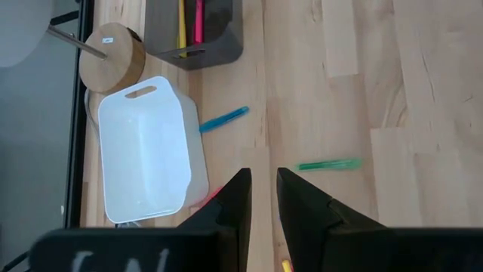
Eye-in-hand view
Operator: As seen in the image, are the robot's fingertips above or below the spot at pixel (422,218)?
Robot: Above
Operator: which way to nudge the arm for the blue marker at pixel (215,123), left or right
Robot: Left
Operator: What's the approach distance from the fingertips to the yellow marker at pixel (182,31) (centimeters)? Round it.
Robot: Roughly 38 centimeters
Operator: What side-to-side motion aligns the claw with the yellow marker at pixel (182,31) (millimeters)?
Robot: 121 millimeters left
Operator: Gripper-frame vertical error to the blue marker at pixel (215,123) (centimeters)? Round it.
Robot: 6 centimeters down
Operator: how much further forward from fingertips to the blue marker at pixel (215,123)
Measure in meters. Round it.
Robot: Roughly 0.29 meters
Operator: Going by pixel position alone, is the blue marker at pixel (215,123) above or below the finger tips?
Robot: Above
